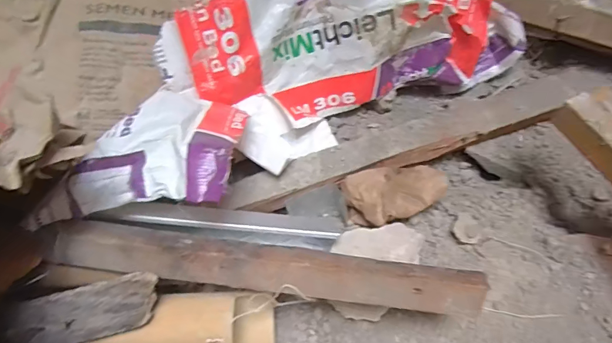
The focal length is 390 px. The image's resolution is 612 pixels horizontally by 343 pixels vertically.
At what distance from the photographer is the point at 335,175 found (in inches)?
21.90

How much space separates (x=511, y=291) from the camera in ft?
1.521

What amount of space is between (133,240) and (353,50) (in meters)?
0.421

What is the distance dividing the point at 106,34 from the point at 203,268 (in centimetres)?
36.3

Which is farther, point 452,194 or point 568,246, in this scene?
point 452,194

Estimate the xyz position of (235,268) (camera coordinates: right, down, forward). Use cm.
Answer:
(-7.1, 9.7, 38.9)

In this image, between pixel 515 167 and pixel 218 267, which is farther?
pixel 515 167

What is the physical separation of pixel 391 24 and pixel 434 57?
0.334ft

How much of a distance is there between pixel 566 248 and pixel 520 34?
34.1cm

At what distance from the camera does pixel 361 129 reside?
649mm

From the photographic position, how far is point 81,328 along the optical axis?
0.379 metres

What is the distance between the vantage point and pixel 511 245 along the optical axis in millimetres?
501

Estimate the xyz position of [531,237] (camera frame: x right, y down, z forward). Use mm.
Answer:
(279, 82, 504)

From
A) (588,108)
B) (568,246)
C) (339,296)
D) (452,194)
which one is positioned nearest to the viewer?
(339,296)

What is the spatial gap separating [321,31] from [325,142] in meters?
0.170

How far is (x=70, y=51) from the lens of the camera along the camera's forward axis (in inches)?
20.78

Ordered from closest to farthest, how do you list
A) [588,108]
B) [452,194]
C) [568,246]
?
1. [588,108]
2. [568,246]
3. [452,194]

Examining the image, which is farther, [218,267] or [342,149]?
[342,149]

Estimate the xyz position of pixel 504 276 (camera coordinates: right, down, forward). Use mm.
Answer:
(233, 124, 477)

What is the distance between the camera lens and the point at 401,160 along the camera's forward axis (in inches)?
22.53

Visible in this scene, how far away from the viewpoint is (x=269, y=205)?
53.1 centimetres

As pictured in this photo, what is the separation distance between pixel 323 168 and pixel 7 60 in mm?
471

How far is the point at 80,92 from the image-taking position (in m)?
0.512
